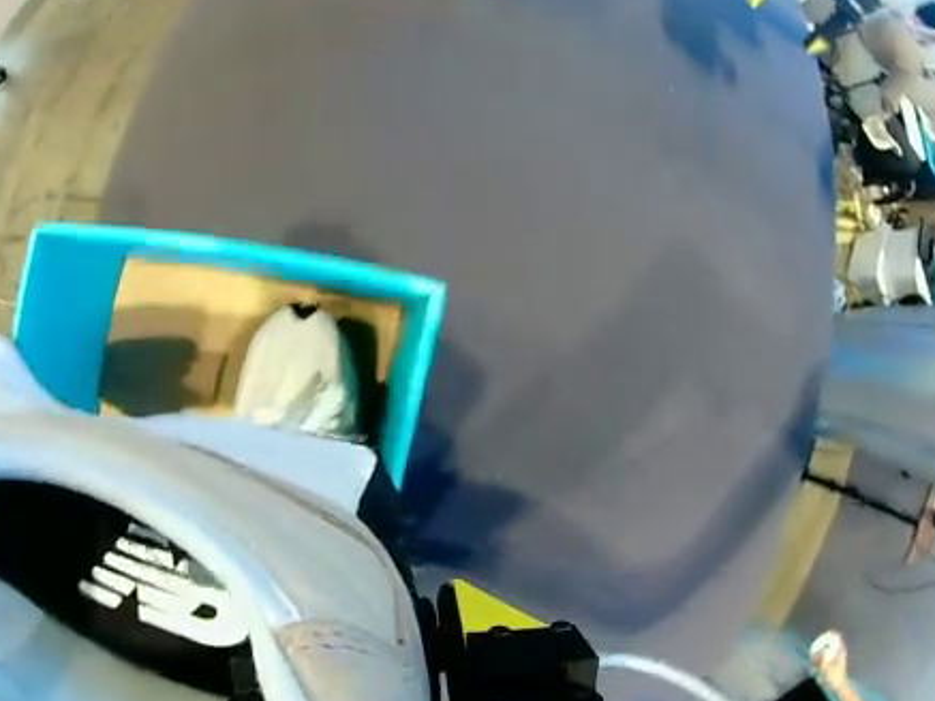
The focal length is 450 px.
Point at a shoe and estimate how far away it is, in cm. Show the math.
Location: (298, 379)
Endpoints: (246, 357), (356, 376)
Size in the image = √((356 - 246)² + (376 - 357)²) = 112 px
Physical size ≈ 8.7 cm
Distance = focal length × physical size / size in the image = 450 × 8.7 / 112 = 35.0 cm
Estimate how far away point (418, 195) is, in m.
0.384
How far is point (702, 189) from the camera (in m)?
0.417
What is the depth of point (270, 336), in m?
0.329
